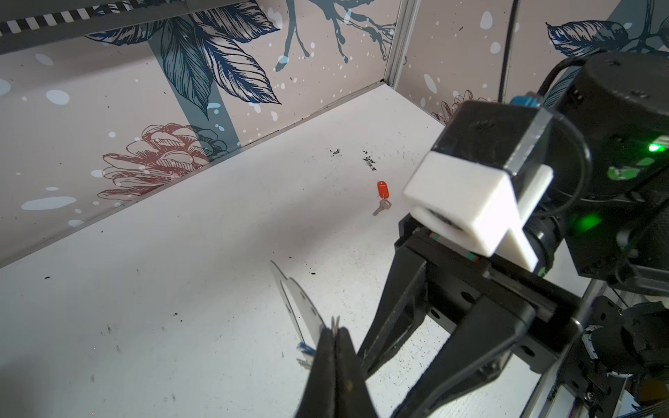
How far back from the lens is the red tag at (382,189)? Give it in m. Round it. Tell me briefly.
The range from the camera to the red tag at (382,189) is 0.57 metres.
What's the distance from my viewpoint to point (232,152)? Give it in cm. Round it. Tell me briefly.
Along the camera's viewing axis, point (232,152) is 62 centimetres out.
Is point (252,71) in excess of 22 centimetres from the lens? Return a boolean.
true
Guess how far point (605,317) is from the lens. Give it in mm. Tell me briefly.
Point (605,317) has a depth from the camera of 427 millimetres.
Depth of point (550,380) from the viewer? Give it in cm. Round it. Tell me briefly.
Point (550,380) has a depth from the camera of 38 centimetres.
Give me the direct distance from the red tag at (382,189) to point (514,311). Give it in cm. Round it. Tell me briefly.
Between the red tag at (382,189) and point (514,311), the distance is 46 centimetres.
